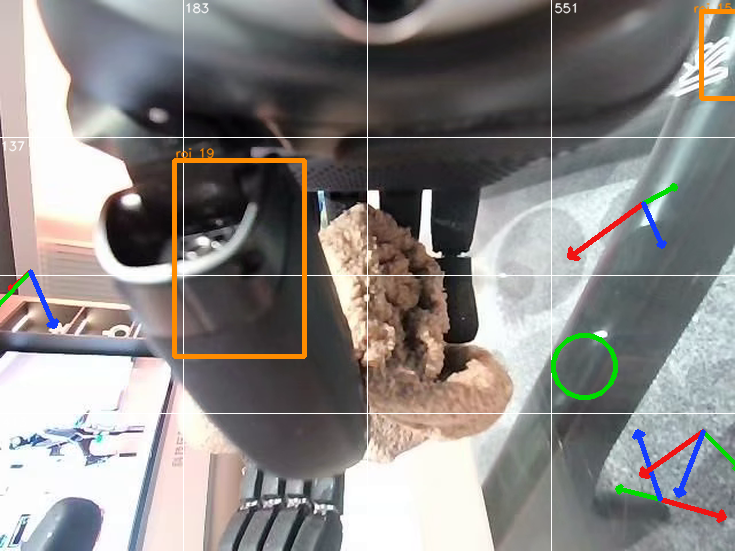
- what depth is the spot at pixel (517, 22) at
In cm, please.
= 4.3
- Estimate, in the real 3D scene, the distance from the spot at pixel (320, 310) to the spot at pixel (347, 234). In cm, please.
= 3.7
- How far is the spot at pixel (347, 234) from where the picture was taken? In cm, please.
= 9.6
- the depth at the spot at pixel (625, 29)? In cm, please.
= 4.4
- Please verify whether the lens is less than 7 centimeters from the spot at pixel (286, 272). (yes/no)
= yes
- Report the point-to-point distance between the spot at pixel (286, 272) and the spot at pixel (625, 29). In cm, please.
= 5.7
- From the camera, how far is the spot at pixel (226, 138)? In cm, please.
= 5.2
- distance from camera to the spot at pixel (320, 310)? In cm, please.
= 6.4
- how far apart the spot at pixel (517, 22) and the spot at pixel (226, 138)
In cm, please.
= 4.2
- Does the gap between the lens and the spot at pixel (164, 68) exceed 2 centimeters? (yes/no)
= yes
